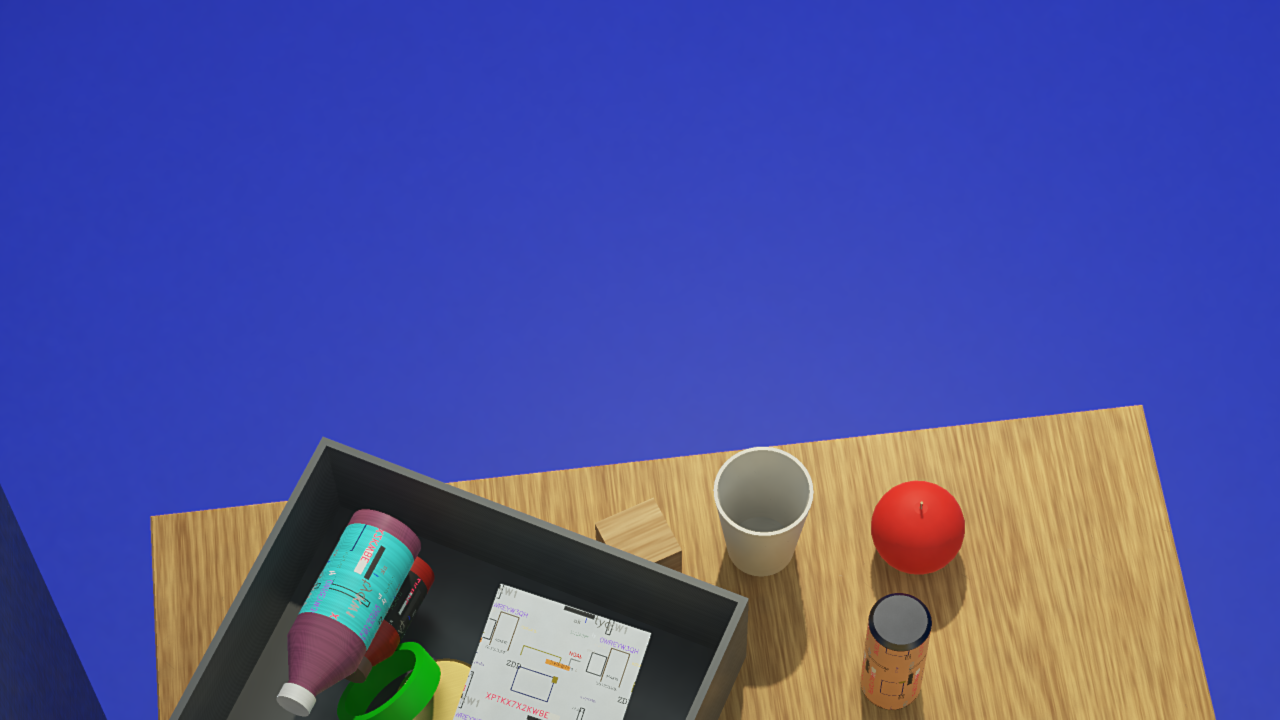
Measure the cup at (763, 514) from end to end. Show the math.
True size ≈ 11.8 cm
Edges: (763, 447), (763, 575)
Size in the image = 575 − 447 = 128 px
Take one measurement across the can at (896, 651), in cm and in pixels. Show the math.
True size ≈ 5.2 cm
Edges: (865, 647), (926, 655)
Size in the image = √((926 − 865)² + (655 − 647)²) = 62 px
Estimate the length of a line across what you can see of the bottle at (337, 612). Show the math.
True size ≈ 6.4 cm
Edges: (308, 596), (375, 633)
Size in the image = √((375 − 308)² + (633 − 596)²) = 77 px
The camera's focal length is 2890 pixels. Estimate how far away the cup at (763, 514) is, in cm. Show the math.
Depth = focal length × true size ÷ size in the image = 2890 × 11.8 ÷ 128 = 266.4 cm
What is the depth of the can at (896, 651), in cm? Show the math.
Depth = focal length × true size ÷ size in the image = 2890 × 5.2 ÷ 62 = 242.4 cm
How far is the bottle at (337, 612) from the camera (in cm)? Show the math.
Depth = focal length × true size ÷ size in the image = 2890 × 6.4 ÷ 77 = 240.2 cm
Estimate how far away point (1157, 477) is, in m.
2.622
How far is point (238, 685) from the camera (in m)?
2.514
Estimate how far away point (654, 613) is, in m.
2.528
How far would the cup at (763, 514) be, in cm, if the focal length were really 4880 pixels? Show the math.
Depth = focal length × true size ÷ size in the image = 4880 × 11.8 ÷ 128 = 449.9 cm
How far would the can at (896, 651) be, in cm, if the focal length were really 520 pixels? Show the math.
Depth = focal length × true size ÷ size in the image = 520 × 5.2 ÷ 62 = 43.6 cm
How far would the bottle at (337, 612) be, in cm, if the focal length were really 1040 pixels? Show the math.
Depth = focal length × true size ÷ size in the image = 1040 × 6.4 ÷ 77 = 86.4 cm
